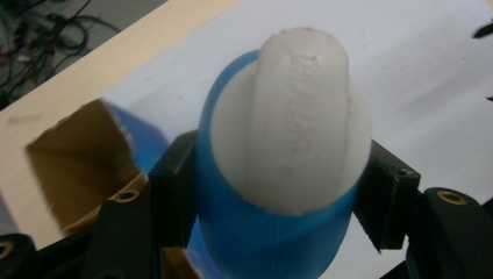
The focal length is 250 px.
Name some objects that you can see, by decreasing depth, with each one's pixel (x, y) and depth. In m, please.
black cable: [81, 18]; 1.215 m
black cable: [59, 41]; 1.205 m
white paper sheet: [419, 69]; 0.414 m
open cardboard box: [85, 161]; 0.344 m

